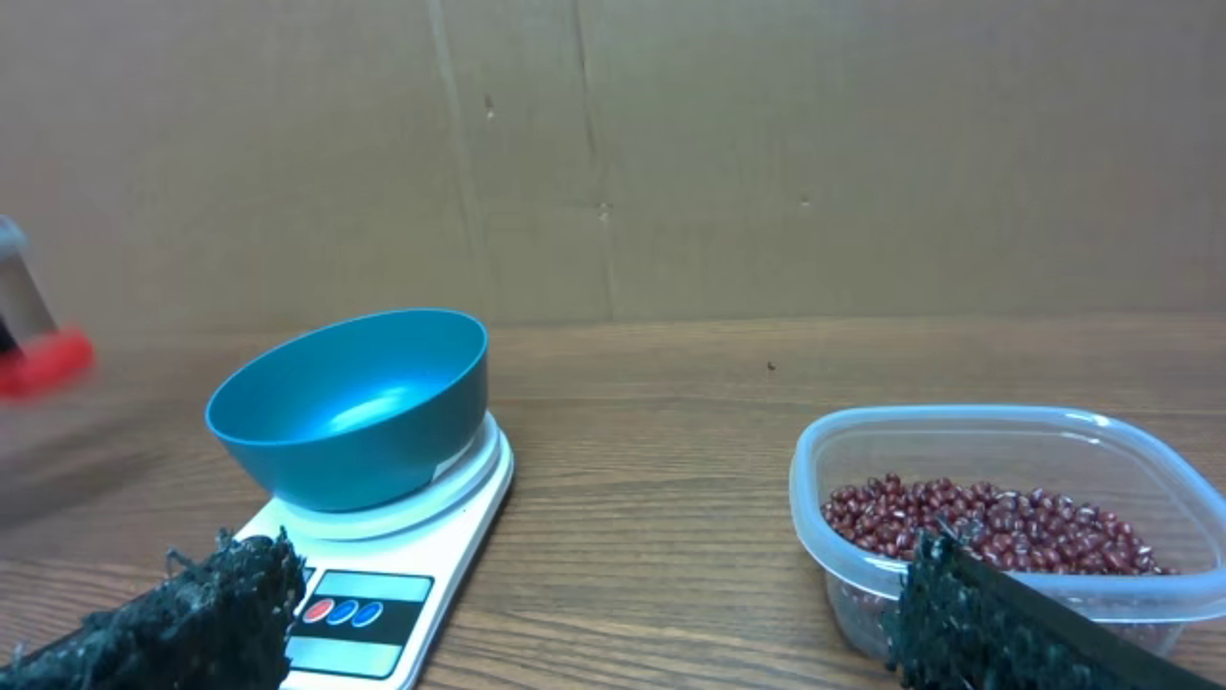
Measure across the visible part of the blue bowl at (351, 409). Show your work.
Real size ≈ 13.6 cm
Edge pixels: (238, 457), (484, 368)
Size in pixels = √((484 − 238)² + (457 − 368)²) = 262 px
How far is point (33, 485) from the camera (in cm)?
50.2
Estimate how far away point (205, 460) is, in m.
0.505
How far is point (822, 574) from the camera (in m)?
0.321
